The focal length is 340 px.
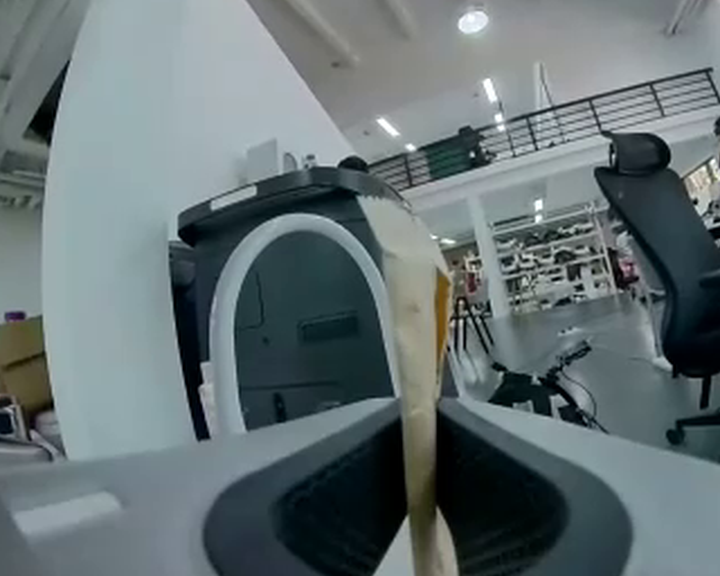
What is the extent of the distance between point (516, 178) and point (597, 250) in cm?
181.7

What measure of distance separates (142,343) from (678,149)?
6.59 meters

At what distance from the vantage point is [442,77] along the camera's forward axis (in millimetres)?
5167

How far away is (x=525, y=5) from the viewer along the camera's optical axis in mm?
4024

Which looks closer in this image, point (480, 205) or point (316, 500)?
point (316, 500)

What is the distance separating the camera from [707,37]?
9.036 ft

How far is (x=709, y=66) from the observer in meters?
3.01

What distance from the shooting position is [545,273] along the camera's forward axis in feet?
16.43

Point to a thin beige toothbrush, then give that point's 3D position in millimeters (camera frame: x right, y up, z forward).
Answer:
(417, 430), at (16, -43, 99)

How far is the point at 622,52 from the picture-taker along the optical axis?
12.303 ft

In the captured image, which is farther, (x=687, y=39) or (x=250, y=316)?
(x=687, y=39)

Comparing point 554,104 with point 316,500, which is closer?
point 316,500

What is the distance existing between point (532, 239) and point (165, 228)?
219.01 inches

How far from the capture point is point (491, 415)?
0.300 feet

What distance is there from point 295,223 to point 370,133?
258.57 inches

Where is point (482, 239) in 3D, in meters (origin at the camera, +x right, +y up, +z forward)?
(2.048, 0.794, 5.410)

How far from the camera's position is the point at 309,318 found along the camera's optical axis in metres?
0.70

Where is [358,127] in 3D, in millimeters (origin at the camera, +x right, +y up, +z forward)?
(-105, 3075, 6132)
